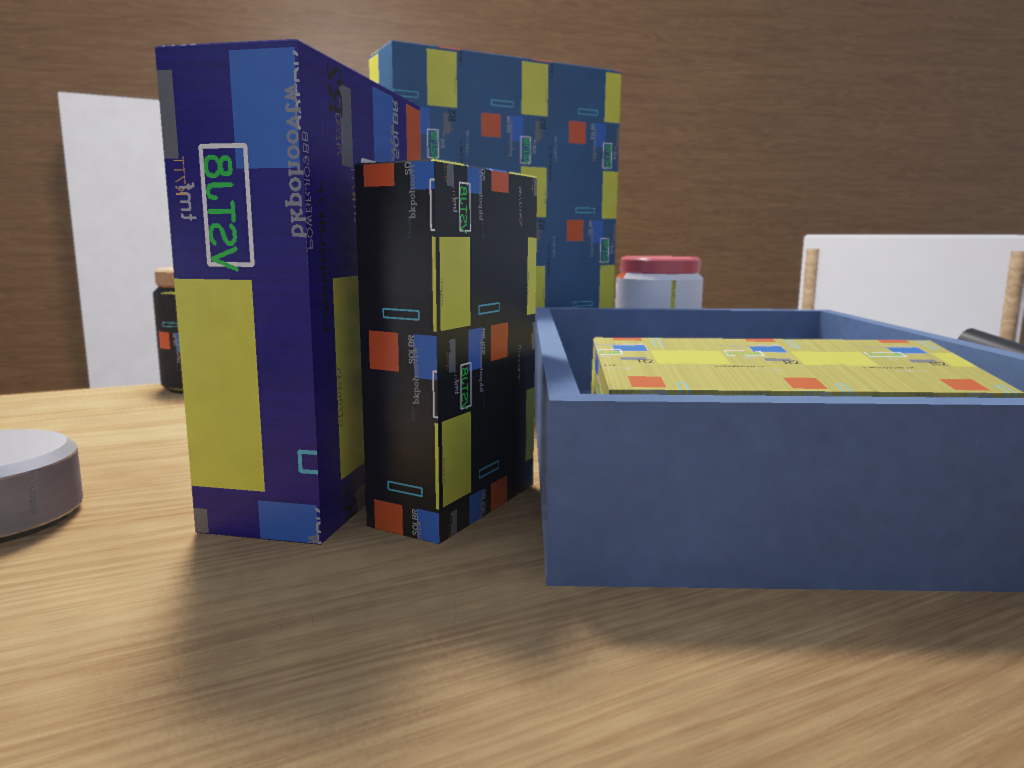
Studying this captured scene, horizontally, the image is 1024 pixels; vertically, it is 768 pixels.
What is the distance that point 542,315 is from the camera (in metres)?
0.578

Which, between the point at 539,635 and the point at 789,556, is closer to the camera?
the point at 539,635

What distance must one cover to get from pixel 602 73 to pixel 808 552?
49.3 cm

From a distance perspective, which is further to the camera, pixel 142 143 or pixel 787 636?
pixel 142 143

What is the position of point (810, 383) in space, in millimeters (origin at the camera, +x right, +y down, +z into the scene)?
(144, 0, 352)

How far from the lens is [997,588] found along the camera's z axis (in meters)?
0.285

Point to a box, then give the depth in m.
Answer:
(271, 276), 0.304 m

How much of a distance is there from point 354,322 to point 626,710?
0.701ft

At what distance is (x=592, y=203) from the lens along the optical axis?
65.9cm

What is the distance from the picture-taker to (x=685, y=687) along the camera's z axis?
223 mm

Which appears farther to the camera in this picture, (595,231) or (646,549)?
(595,231)

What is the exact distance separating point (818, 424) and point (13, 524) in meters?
0.343

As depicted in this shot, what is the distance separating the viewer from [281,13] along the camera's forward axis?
3.089 meters

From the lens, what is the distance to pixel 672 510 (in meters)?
0.281

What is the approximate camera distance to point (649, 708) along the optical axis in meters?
0.213

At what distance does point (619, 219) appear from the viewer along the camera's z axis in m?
3.552

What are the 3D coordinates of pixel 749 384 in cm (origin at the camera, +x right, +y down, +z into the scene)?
(11.4, 0.0, 35.1)

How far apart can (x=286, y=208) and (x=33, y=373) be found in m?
3.495
